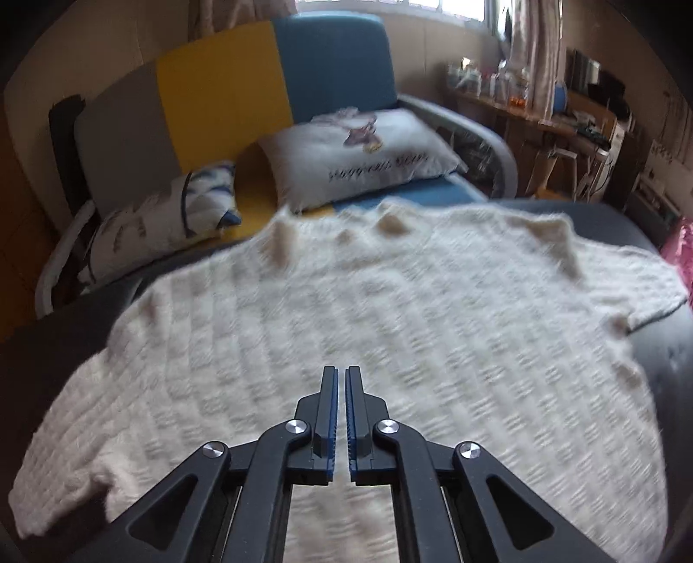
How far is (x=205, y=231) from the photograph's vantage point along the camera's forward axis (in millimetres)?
521

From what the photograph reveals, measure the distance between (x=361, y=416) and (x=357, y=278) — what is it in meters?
0.134

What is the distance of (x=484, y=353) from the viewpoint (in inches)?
6.16

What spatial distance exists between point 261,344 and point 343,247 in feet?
0.341

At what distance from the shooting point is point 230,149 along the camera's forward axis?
0.658 meters

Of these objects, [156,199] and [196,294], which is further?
[156,199]

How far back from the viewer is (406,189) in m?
0.630

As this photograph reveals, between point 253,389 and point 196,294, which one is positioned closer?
point 253,389

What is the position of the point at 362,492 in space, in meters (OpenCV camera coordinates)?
(0.011, 0.101, 0.117)

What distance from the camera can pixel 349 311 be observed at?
0.183m

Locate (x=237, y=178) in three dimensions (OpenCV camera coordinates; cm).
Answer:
(-32.5, -39.1, 72.5)

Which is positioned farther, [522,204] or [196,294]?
[522,204]

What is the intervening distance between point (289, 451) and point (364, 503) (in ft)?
0.278

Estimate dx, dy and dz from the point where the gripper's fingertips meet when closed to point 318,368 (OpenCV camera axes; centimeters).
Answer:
(-1.4, 0.5, 2.8)

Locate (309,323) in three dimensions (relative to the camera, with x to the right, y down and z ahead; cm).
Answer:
(-2.1, 1.4, 17.9)

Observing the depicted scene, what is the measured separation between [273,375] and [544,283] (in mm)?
228

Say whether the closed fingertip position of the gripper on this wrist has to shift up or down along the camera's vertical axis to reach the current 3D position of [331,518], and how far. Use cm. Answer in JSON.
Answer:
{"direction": "down", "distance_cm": 8.0}

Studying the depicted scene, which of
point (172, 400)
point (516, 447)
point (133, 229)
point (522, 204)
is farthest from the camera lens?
point (133, 229)

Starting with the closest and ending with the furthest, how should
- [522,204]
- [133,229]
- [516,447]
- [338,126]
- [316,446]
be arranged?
[316,446], [516,447], [522,204], [133,229], [338,126]

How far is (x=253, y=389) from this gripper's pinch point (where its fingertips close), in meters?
0.057

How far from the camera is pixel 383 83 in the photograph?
64.5 cm

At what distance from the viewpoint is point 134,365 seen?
162 mm

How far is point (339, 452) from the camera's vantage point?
0.130 meters

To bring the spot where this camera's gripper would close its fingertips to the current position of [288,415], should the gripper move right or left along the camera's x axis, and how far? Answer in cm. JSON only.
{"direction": "left", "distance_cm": 2.9}

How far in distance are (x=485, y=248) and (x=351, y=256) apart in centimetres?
12.2

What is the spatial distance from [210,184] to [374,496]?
688 millimetres

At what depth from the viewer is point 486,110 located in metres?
0.870
